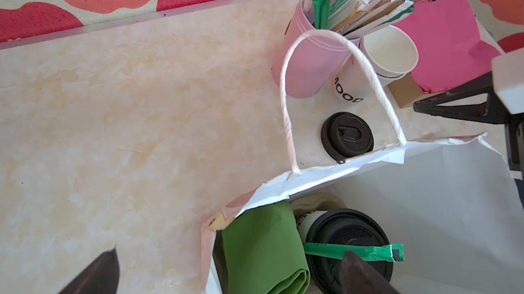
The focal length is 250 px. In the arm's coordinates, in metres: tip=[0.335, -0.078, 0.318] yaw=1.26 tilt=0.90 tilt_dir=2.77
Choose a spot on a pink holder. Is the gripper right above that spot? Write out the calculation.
Pink holder: at (310, 62)
Spot straight below the gripper: (209, 249)
Gap right in the image ~ 0.151 m
Gap up in the image ~ 0.248 m
Image right, in the arm's axes = (cos(yaw), sin(yaw)) = (cos(1.26), sin(1.26)) = (0.306, 0.952)
Image up, in the arm's axes = (-sin(yaw), cos(yaw)) = (-0.952, 0.306)
Move = gap right * image right + gap up * image up = 0.151 * (0.306, 0.952) + 0.248 * (-0.952, 0.306) = (-0.190, 0.220) m
Target = tip + move = (0.335, -0.078) + (-0.190, 0.220) = (0.145, 0.142) m
Length of the move = sqrt((-0.190)**2 + 0.220**2) = 0.291 m
Lined up (within 0.02 m)? 0.291 >= 0.02, so no
